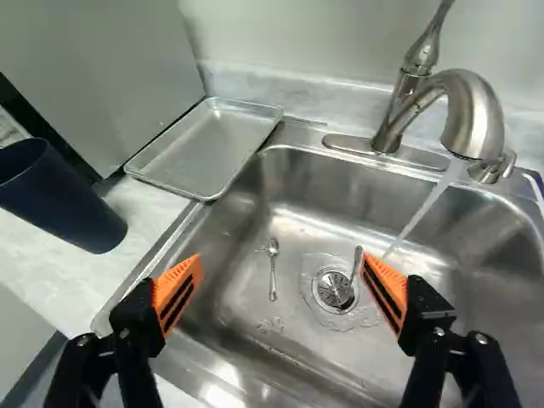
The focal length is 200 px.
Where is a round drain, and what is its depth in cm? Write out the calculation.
Location: (335, 295)
Edge pixels: (320, 305), (348, 277)
Span in pixels = √((348 − 320)² + (305 − 277)²) = 40 px
Real span ≈ 10.1 cm
Distance = focal length × real span / span in pixels = 200 × 10.1 / 40 = 50.5 cm
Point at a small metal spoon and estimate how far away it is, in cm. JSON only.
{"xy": [273, 250], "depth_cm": 55.1}
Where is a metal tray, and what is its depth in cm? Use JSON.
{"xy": [195, 159], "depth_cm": 46.0}
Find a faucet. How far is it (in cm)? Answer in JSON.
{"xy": [473, 135], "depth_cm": 18.8}
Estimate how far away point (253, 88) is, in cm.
53.7
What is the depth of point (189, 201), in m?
0.392
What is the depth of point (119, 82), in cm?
35.9
